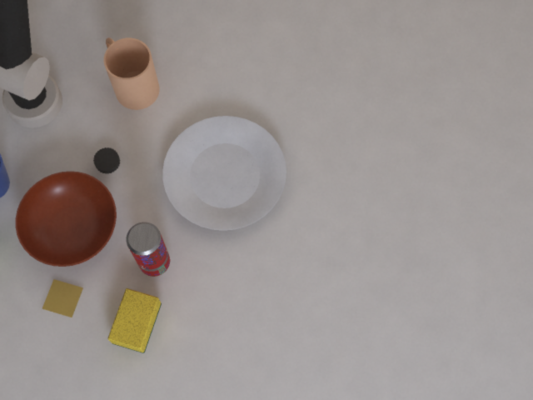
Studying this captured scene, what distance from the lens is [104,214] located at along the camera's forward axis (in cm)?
133.3

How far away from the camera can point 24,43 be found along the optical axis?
1243 millimetres

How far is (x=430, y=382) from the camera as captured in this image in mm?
1252

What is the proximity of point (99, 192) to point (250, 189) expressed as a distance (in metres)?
0.256

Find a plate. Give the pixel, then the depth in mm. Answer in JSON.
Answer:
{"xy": [224, 172], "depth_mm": 1370}

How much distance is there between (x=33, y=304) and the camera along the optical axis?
1.293m

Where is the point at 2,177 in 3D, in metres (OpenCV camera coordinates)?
(-0.438, -0.037, 1.308)

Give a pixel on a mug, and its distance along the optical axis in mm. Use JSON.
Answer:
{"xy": [131, 65], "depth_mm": 1418}

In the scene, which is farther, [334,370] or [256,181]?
[256,181]

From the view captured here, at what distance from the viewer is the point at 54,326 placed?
1281 millimetres

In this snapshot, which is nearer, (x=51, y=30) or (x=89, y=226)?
(x=89, y=226)

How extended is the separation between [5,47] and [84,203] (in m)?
0.287

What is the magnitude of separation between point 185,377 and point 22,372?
25.9cm

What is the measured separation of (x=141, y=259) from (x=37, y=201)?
0.245 meters

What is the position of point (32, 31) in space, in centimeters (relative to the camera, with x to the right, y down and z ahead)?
(-43.9, -31.6, 147.2)

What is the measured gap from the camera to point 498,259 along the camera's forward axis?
1.322 metres

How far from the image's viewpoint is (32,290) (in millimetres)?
1301

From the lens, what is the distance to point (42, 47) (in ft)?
4.792

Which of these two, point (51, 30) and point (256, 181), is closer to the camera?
point (256, 181)
